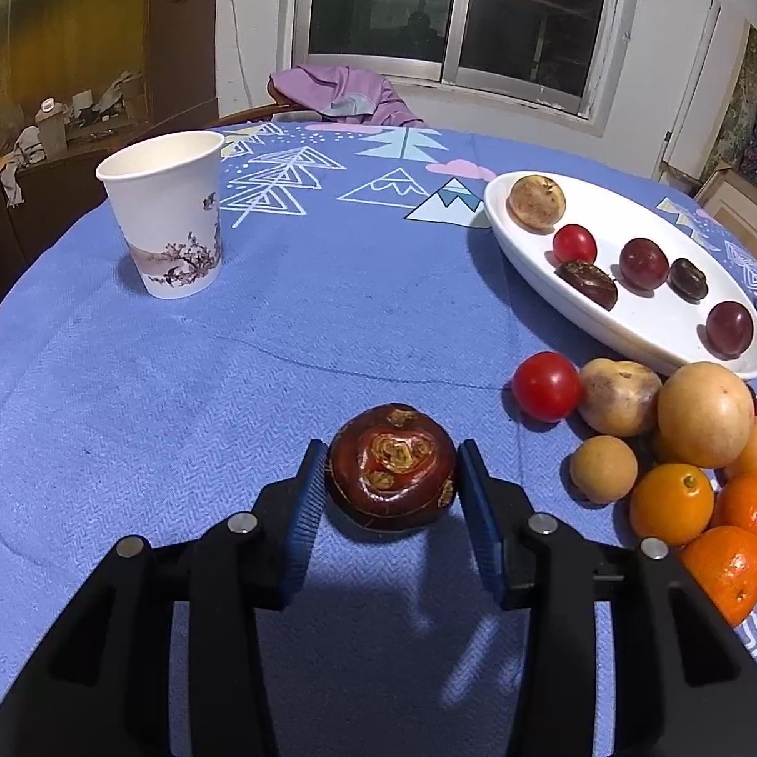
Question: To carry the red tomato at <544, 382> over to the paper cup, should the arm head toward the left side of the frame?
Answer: Yes

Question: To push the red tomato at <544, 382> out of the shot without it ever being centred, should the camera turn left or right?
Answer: Left

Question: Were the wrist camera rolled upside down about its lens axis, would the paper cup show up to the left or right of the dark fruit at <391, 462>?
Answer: Right

